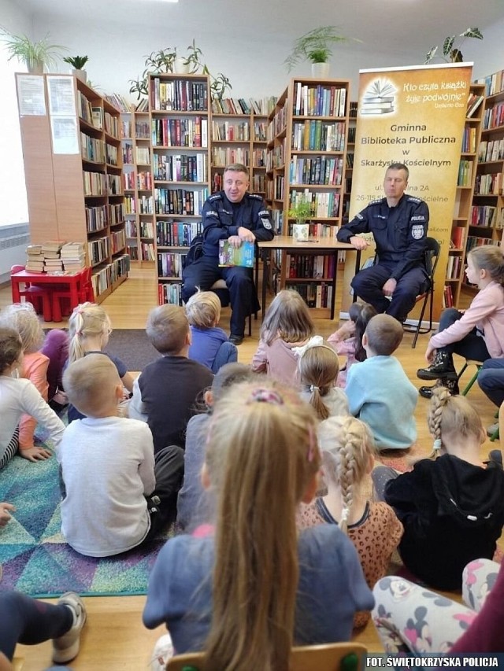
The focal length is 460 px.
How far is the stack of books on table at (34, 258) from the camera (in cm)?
408.6
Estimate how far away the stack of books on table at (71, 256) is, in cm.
417.2
